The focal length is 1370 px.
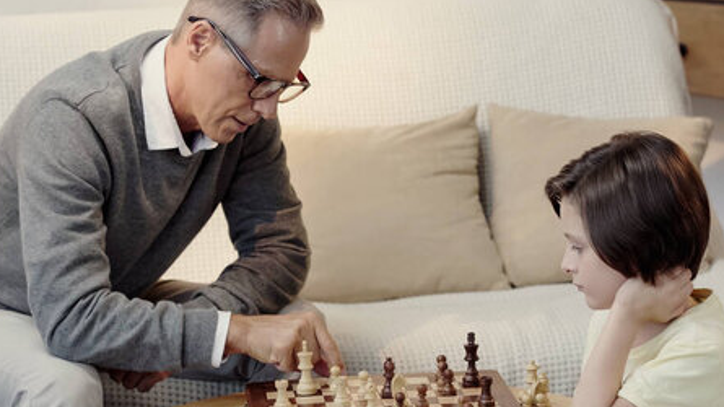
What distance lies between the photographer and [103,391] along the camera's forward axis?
214 centimetres

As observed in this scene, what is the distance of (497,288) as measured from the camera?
271 cm

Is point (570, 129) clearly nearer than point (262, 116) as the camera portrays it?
No

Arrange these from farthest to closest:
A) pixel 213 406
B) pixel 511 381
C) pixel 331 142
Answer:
pixel 331 142 → pixel 511 381 → pixel 213 406

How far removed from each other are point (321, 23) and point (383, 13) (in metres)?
0.97

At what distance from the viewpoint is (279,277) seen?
2.28 m

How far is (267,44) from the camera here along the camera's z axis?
1.97m

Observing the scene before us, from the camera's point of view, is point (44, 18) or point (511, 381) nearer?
point (511, 381)

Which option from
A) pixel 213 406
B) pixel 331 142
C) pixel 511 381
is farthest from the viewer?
pixel 331 142

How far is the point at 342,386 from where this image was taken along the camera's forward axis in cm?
184

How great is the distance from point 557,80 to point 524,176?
0.28 m

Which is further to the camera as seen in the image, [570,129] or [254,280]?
[570,129]

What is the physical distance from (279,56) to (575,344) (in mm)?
771

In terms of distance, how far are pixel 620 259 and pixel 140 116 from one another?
0.82 metres

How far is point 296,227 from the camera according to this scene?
236 cm

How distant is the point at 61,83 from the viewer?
6.79 ft

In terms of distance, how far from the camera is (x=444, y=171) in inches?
109

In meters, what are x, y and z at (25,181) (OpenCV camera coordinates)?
(-0.49, -0.03, 1.98)

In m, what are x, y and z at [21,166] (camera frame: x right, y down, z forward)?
(-0.50, -0.05, 2.00)

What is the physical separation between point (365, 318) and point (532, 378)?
67 cm

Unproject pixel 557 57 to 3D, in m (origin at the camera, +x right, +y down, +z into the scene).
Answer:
(0.42, -0.31, 2.96)

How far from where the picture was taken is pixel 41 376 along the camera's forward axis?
1907mm

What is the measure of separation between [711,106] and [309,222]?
1.86 meters
